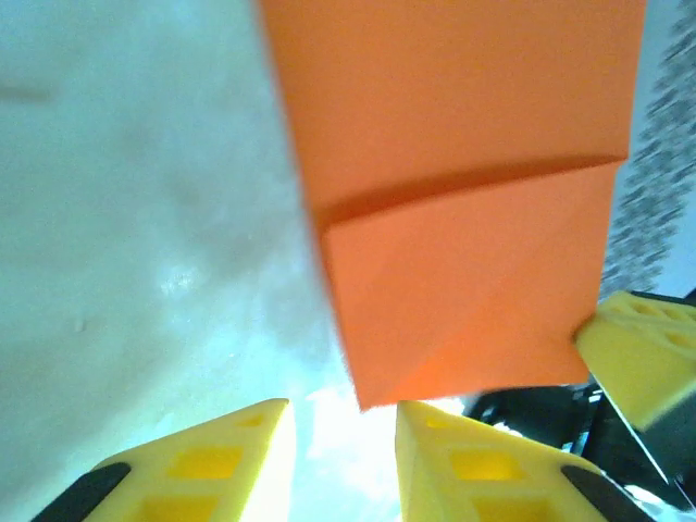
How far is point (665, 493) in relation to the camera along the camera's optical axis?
31.5 centimetres

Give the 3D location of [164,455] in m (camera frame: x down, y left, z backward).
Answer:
(0.030, 0.028, -0.067)

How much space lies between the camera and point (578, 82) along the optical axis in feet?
0.382

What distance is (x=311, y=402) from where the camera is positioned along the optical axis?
15.6 cm

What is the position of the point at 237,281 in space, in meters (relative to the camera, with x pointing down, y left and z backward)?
(0.004, 0.027, -0.111)

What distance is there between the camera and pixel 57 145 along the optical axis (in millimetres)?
70

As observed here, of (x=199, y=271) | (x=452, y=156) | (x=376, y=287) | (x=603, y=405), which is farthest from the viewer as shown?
(x=603, y=405)

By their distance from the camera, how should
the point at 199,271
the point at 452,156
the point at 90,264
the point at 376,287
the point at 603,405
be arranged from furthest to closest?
the point at 603,405 → the point at 376,287 → the point at 452,156 → the point at 199,271 → the point at 90,264

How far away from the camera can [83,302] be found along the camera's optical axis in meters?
0.081

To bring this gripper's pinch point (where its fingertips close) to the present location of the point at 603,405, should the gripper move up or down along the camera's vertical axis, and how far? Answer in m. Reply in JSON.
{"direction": "down", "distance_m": 0.087}

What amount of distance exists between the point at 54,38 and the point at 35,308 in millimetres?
45

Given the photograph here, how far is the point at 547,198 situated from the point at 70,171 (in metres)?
0.126

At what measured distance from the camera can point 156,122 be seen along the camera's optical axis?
0.270 feet

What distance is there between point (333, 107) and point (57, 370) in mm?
86

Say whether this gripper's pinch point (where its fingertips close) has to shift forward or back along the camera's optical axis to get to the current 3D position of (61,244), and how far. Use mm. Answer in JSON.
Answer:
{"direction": "back", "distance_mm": 19}

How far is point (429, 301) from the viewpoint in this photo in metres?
0.151

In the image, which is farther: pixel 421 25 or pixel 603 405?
pixel 603 405

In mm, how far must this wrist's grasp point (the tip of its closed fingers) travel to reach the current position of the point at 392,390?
86

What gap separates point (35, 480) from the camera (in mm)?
82

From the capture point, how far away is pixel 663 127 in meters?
0.514

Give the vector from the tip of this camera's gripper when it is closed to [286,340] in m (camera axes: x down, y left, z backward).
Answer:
(-0.010, 0.018, -0.040)

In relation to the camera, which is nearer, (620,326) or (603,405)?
(620,326)

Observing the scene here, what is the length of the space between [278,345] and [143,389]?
0.044 m

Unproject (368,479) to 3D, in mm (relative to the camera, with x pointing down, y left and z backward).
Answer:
(111, -14, -221)

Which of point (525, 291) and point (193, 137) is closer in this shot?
point (193, 137)

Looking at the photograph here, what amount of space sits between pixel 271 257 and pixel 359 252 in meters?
0.031

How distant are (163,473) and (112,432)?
0.039 metres
